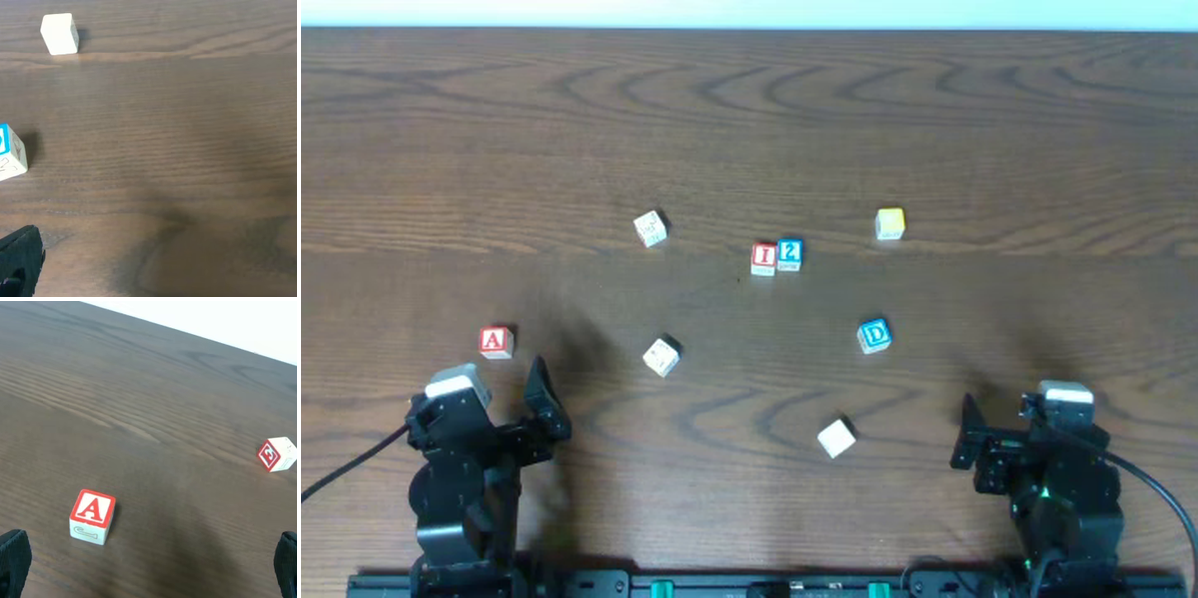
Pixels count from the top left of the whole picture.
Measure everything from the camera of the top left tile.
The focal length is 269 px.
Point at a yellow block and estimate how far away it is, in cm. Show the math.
Position in the image: (59, 33)
Edges: (41, 35), (78, 33)
Span in pixels = sqrt((78 - 41)^2 + (35 - 33)^2) = 37 px
Real span ≈ 3.7 cm
Depth = focal length * real span / span in pixels = 269 * 3.7 / 37 = 26.9 cm
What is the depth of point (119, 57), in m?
0.29
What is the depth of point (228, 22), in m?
0.33
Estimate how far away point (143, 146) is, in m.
0.23
